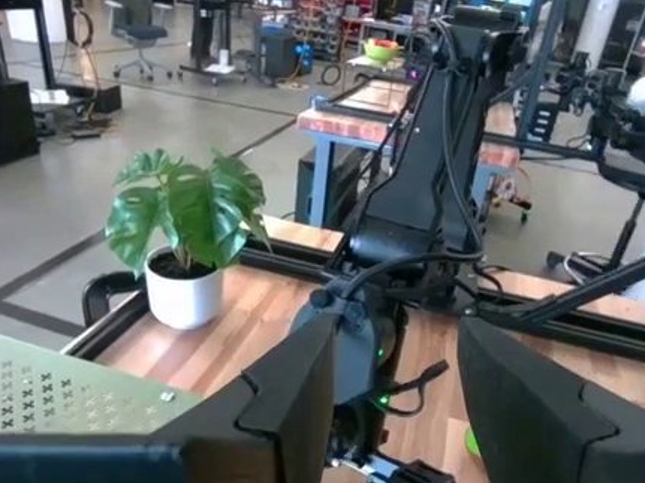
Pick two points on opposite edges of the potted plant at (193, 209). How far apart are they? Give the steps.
True size ≈ 17.8 cm
Edges: (144, 274), (234, 158)
Apparent size = sqrt((234 - 144)^2 + (274 - 158)^2) = 147 px
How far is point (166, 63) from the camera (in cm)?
560.0
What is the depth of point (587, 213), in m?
3.391
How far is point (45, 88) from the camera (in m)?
3.867
